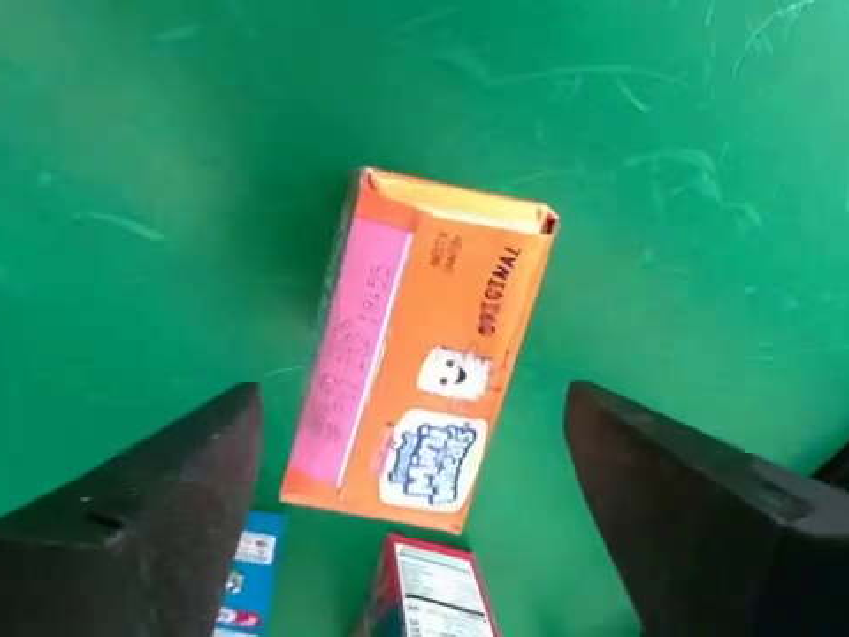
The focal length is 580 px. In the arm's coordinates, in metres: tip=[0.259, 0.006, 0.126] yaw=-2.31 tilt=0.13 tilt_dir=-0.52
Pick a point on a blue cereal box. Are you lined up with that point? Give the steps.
Blue cereal box: at (248, 572)
Going straight down, the gripper lands at: (427, 399)
Error right in the picture ~ -0.061 m
Error up in the picture ~ -0.101 m
Picture right, in the arm's axes = (cos(yaw), sin(yaw)) = (cos(-2.31), sin(-2.31)) = (-0.674, -0.739)
Picture up, in the arm's axes = (-sin(yaw), cos(yaw)) = (0.739, -0.674)
Move = error right * picture right + error up * picture up = -0.061 * (-0.674, -0.739) + (-0.101) * (0.739, -0.674) = (-0.034, 0.113) m
New position = tip + move = (0.259, 0.006) + (-0.034, 0.113) = (0.225, 0.119) m
Distance to move = sqrt((-0.034)**2 + 0.113**2) = 0.118 m
Lined up (within 0.02 m)? 0.118 >= 0.02, so no
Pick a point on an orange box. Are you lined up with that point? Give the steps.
Orange box: at (437, 266)
Going straight down, the gripper lands at: (427, 399)
Error right in the picture ~ 0.001 m
Error up in the picture ~ 0.028 m
Picture right, in the arm's axes = (cos(yaw), sin(yaw)) = (cos(-2.31), sin(-2.31)) = (-0.674, -0.739)
Picture up, in the arm's axes = (-sin(yaw), cos(yaw)) = (0.739, -0.674)
Move = error right * picture right + error up * picture up = 0.001 * (-0.674, -0.739) + 0.028 * (0.739, -0.674) = (0.020, -0.020) m
New position = tip + move = (0.259, 0.006) + (0.020, -0.020) = (0.279, -0.014) m
Distance to move = sqrt(0.020**2 + (-0.020)**2) = 0.028 m
Lined up (within 0.02 m)? 0.028 >= 0.02, so no
